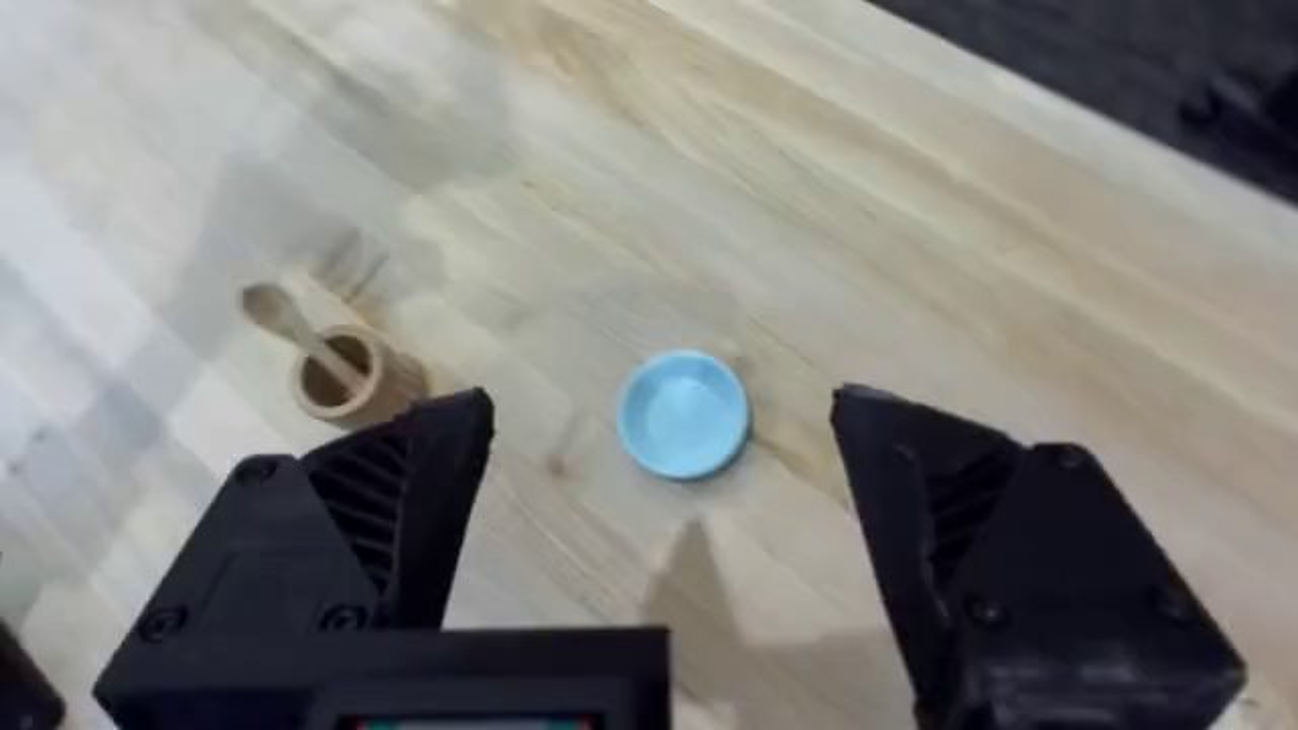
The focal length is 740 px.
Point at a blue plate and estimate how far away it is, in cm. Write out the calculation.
Position in the image: (682, 414)
Edge pixels: (617, 415), (751, 415)
Size in pixels = 751 - 617 = 134 px
Real size ~ 8.1 cm
Depth = focal length * real size / size in pixels = 740 * 8.1 / 134 = 44.7 cm
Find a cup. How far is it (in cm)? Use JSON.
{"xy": [341, 374], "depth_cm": 45.4}
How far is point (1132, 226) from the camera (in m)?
0.459
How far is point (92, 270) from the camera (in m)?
0.557
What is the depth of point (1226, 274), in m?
0.442
